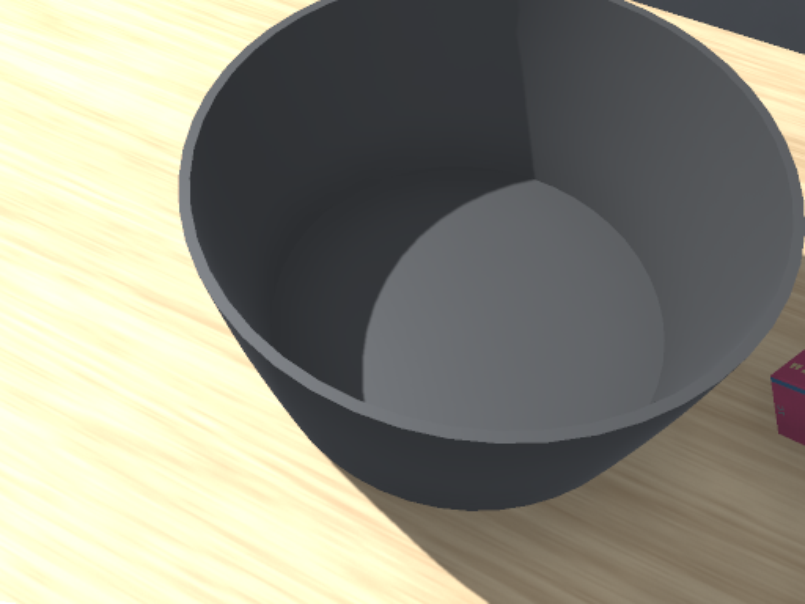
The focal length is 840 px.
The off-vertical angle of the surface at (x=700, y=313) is 10°.
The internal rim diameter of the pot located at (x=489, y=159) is 23.0cm.
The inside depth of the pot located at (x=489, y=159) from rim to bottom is 10.9cm.
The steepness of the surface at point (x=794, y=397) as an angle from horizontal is 90°.
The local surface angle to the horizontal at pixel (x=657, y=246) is 79°.
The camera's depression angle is 56°.
